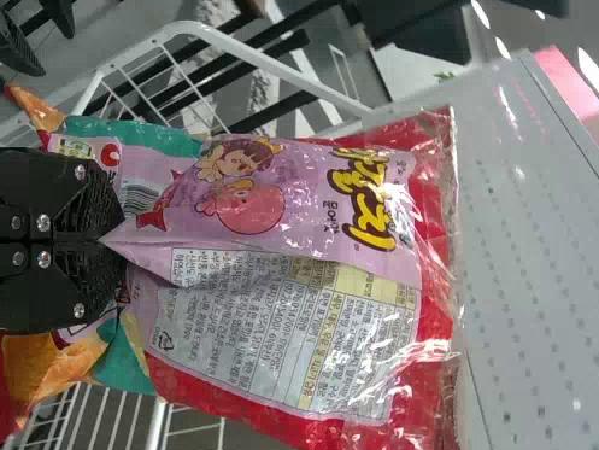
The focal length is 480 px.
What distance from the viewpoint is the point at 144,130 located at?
21.8 cm

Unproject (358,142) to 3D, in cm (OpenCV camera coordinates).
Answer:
(2.8, -3.9, 22.9)

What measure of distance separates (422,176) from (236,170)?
8.1cm

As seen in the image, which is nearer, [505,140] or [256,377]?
[256,377]

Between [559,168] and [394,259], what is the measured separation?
0.406 metres

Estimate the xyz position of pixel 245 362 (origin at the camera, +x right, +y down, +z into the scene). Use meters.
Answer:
(-0.019, 0.049, 0.165)

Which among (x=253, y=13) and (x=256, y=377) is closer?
(x=256, y=377)

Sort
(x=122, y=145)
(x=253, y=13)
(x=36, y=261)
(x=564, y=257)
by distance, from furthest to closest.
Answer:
(x=253, y=13) > (x=564, y=257) > (x=122, y=145) > (x=36, y=261)

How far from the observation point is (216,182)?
18.3 centimetres

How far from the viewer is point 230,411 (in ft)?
0.571

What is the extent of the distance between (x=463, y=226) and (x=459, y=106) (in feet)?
0.678

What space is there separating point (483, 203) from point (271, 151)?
38.3 centimetres

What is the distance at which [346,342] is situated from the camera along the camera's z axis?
0.548ft

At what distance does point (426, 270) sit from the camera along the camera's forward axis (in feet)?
0.617

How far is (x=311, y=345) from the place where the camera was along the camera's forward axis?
0.164 meters

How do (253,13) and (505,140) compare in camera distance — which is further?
(253,13)

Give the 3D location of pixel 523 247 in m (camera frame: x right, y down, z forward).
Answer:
(0.216, 0.022, 0.462)

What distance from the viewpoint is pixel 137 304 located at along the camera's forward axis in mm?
171

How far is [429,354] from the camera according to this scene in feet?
0.589

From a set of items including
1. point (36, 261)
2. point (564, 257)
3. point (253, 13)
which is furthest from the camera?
point (253, 13)

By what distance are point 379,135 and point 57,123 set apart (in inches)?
5.84

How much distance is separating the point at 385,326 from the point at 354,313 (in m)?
0.014

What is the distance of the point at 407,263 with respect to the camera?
18.3cm
